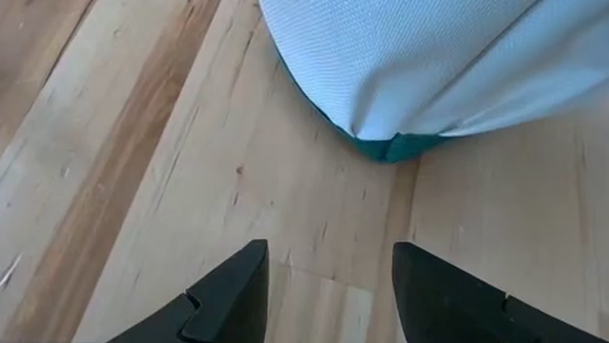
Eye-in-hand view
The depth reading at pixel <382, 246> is 157mm.
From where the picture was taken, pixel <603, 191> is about 197mm away.
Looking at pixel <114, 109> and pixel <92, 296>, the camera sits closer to pixel <92, 296>.
